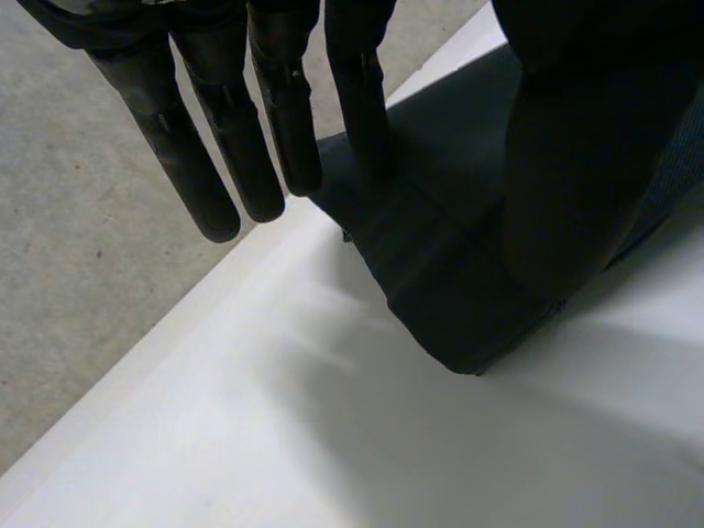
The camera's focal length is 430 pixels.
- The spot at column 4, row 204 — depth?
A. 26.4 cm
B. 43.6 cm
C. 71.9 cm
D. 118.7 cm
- B
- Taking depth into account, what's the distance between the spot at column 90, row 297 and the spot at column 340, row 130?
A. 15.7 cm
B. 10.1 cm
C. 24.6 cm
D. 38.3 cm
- D
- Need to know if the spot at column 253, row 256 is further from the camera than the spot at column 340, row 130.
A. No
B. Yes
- A
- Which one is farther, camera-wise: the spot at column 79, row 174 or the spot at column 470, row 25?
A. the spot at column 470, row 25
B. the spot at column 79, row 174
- A
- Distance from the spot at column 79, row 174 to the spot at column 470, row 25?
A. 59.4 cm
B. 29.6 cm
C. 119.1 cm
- A
